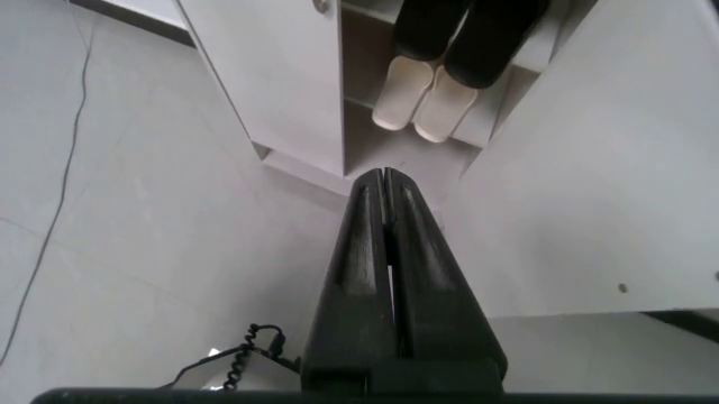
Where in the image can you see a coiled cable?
(243, 348)

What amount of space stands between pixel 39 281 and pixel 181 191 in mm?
451

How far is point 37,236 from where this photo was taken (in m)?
1.046

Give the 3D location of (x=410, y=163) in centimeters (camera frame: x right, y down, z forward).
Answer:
(13.0, -9.2, 90.8)

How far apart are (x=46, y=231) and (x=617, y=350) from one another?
1.562 meters

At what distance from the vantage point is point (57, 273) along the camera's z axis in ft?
3.324

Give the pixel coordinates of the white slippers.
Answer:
(425,95)

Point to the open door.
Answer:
(594, 178)

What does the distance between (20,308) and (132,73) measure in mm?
755

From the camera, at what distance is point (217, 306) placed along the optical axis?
0.961 meters

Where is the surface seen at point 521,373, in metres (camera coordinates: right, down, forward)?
(0.394, 0.415, 0.878)

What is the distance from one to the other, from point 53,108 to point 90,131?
16.9cm

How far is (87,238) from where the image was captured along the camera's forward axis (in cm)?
103.5

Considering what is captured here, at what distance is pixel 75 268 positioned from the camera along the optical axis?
101.2 cm

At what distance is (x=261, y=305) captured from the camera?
955 millimetres

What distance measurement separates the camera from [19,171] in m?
1.099

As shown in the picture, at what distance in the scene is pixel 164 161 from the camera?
1.085 m
